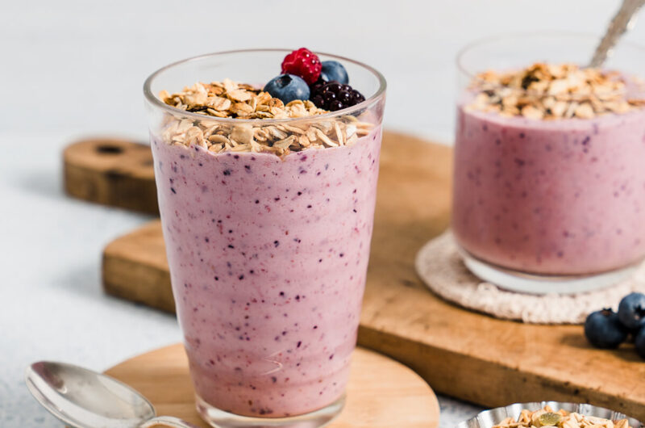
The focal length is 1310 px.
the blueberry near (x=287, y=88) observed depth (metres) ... 0.478
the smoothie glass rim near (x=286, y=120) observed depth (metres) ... 0.455
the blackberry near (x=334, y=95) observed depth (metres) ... 0.479
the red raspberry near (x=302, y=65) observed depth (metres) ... 0.492
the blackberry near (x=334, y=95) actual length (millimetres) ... 20
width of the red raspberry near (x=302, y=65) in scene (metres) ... 0.014
